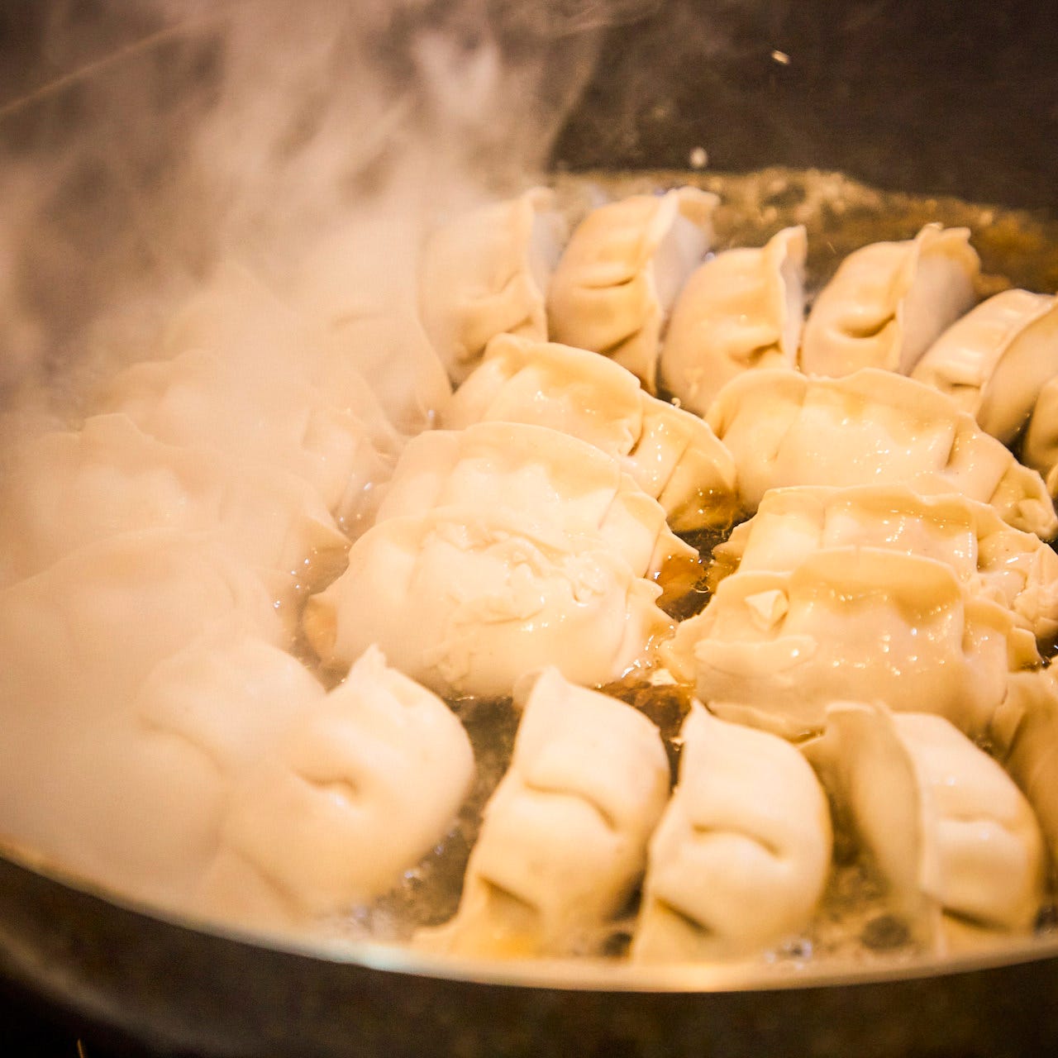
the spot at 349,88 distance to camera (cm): 43.1
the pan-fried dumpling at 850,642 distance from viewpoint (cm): 32.8
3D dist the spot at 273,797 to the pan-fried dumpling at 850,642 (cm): 13.0
